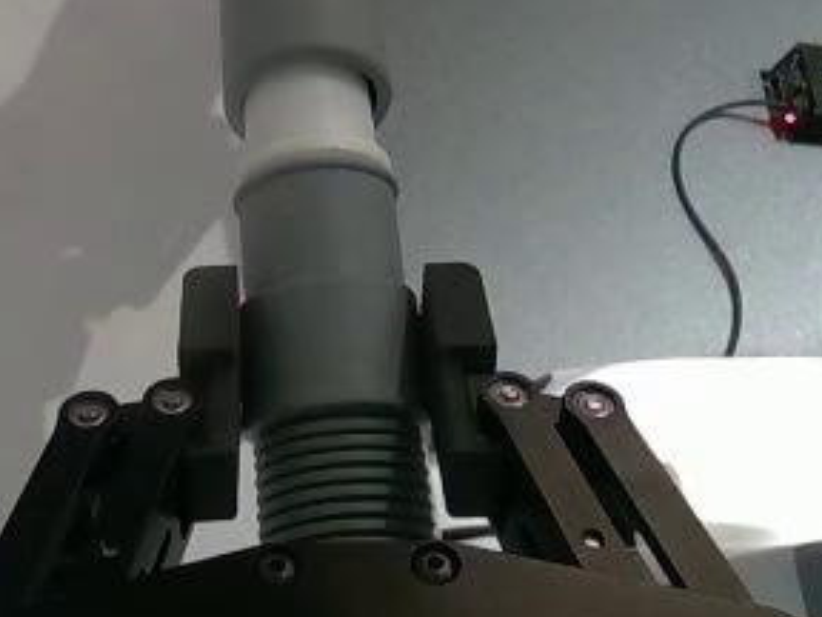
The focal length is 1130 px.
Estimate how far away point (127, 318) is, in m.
0.320
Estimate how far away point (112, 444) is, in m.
0.155
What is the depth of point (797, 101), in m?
1.526
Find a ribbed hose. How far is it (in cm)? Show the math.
Position in the image: (335, 475)
Edges: (257, 479), (425, 475)
Span in pixels = √((425 − 257)² + (479 − 475)²) = 168 px
True span ≈ 2.5 cm
Distance = focal length × true span ÷ span in pixels = 1130 × 2.5 ÷ 168 = 16.8 cm
